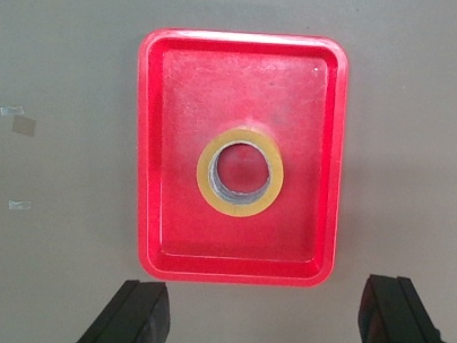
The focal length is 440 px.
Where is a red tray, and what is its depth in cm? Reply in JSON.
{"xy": [241, 110], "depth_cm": 58.8}
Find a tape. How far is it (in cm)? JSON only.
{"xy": [231, 203], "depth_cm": 55.8}
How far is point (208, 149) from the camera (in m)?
0.544
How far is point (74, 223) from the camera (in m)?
0.613
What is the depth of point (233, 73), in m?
0.579
